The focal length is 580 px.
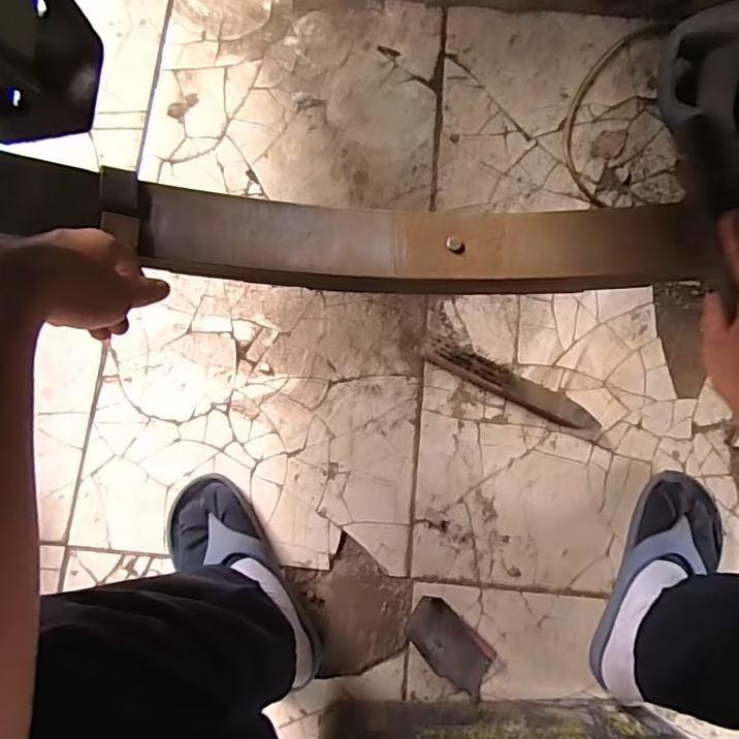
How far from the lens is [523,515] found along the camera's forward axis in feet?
2.210

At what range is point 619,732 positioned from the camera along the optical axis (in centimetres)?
53.0

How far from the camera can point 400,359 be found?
71.3 centimetres

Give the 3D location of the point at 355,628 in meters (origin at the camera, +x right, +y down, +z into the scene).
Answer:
(-0.016, 0.291, 0.648)

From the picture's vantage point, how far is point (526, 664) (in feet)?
2.061

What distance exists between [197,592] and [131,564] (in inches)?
10.55

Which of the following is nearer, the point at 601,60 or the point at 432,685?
the point at 432,685

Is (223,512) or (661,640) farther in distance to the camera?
(223,512)

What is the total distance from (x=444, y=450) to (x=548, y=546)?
161 millimetres

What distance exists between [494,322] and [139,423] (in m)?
0.451

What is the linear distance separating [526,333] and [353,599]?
1.248ft

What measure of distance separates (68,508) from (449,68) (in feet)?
2.413

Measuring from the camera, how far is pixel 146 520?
2.172 ft

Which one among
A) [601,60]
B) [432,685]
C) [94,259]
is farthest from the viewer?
[601,60]

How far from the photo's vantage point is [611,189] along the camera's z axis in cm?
76.1

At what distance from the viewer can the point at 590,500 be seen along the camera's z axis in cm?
67.8

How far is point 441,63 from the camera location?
780mm

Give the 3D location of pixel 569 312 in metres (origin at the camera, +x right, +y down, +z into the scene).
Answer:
(0.253, -0.072, 0.728)

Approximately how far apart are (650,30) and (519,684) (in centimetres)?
85.2

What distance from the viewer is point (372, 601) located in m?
0.655

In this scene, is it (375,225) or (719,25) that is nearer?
(375,225)

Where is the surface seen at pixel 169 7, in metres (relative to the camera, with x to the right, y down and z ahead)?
(-0.267, -0.483, 0.768)

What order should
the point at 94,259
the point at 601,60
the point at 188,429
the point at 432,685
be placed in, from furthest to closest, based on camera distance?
the point at 601,60
the point at 188,429
the point at 432,685
the point at 94,259
